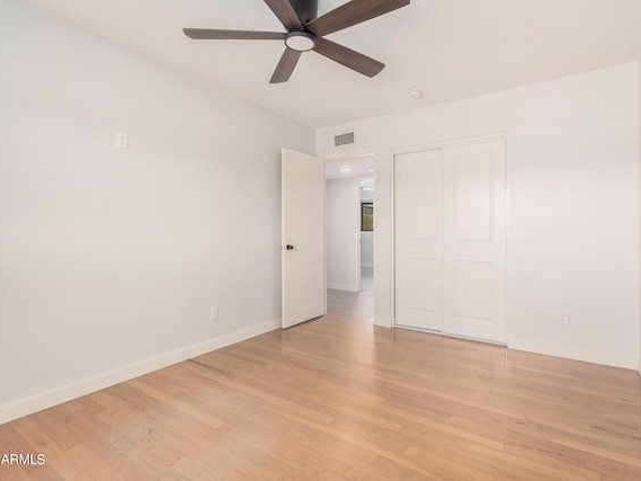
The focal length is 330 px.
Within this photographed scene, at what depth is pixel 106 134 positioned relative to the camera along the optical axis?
2.48 metres

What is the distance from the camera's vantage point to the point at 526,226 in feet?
10.3

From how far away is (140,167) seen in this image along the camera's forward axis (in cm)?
268

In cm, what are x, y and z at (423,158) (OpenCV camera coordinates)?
(118, -95, 381)

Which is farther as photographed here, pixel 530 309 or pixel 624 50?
pixel 530 309

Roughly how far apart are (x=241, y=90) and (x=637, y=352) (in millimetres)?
4215

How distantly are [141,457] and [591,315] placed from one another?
3.52 m

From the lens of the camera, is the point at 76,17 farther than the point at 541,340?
No

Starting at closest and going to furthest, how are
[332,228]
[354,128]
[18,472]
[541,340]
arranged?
1. [18,472]
2. [541,340]
3. [354,128]
4. [332,228]

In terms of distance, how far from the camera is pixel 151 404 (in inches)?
88.4

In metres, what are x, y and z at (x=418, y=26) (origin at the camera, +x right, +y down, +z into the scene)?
(0.66, -1.45, 2.24)

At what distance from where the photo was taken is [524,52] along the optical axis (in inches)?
100

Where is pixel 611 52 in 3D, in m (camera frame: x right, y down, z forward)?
(2.26, -1.46, 2.54)

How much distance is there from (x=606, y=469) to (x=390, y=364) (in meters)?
1.51

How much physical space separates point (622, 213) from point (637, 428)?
1718 millimetres

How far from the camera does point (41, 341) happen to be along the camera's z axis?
2.19m

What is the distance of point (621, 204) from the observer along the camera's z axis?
275cm

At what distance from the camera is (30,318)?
215cm

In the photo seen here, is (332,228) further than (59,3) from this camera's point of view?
Yes

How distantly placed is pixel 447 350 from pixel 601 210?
1.82 m

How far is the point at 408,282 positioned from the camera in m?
3.93

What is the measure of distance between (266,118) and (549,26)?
105 inches

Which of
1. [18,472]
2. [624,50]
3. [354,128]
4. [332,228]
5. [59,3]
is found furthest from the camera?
[332,228]
